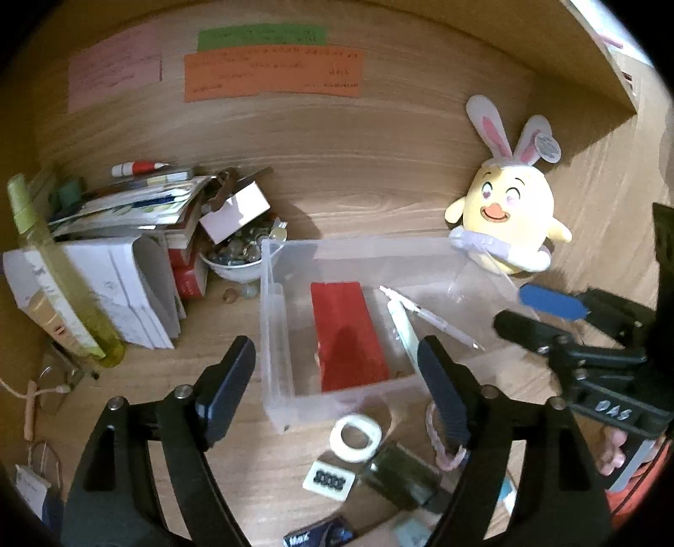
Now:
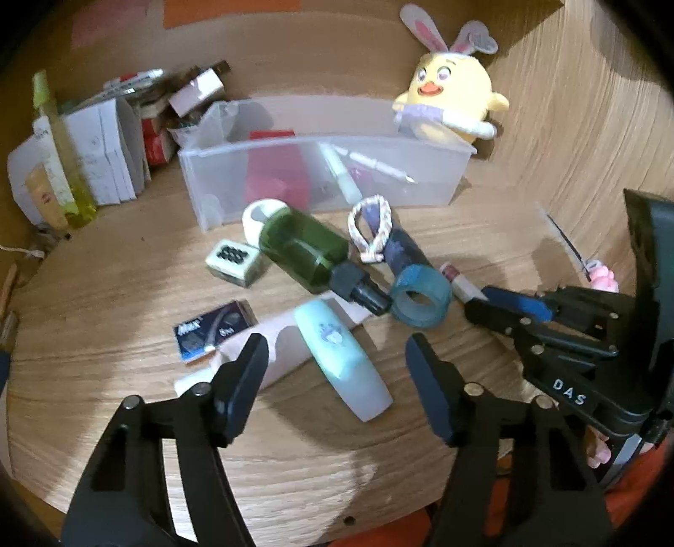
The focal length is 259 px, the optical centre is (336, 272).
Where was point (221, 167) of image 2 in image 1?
[313, 408]
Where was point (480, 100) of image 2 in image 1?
[542, 228]
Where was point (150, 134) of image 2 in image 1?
[180, 266]
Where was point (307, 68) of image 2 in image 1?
[362, 174]
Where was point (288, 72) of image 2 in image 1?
[341, 178]
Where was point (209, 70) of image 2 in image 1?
[251, 182]
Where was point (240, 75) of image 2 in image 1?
[283, 179]
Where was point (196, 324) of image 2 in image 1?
[306, 537]
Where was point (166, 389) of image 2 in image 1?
out of view
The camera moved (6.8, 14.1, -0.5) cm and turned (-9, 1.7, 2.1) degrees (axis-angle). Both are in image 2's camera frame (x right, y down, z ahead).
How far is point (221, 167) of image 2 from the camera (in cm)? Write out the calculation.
Match in image 1: (313, 408)
Lens distortion: too large to triangulate
Depth ≈ 16.6 cm
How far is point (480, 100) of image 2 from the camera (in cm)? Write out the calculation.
Match in image 1: (542, 228)
Lens distortion: too large to triangulate
Depth ≈ 28.0 cm
